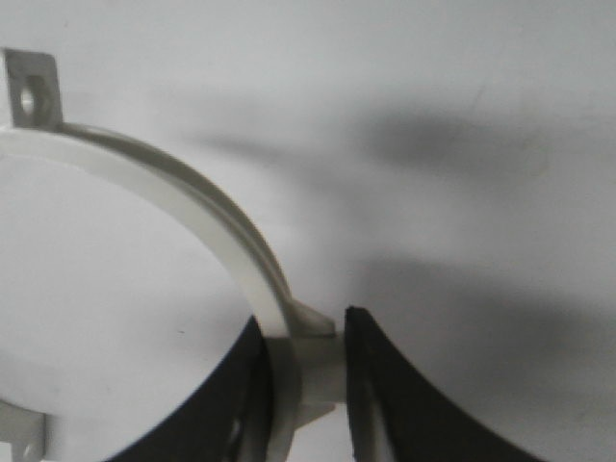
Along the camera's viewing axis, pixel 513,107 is 17.1 cm out.
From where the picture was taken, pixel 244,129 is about 17.8 cm away.
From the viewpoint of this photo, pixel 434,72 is 17.1 cm away.
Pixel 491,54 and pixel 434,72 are 2.0 cm apart.
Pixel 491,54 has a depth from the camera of 17.0 cm.
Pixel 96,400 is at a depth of 19.4 cm.
